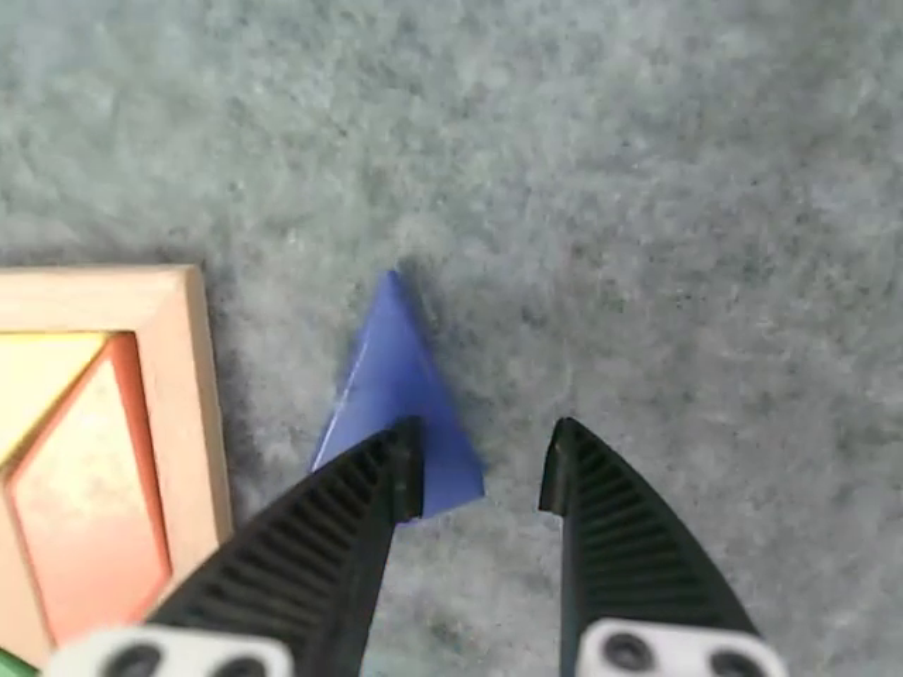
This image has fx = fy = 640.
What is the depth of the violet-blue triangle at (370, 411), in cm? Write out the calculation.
Real size: about 2.4 cm
Opposite edges: (327, 431), (444, 379)
Size in pixels = sqrt((444 - 327)^2 + (431 - 379)^2) = 128 px
Depth = focal length * real size / size in pixels = 640 * 2.4 / 128 = 12.0 cm
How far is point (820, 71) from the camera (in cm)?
11.7
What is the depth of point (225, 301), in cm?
12.3
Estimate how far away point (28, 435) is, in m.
0.12
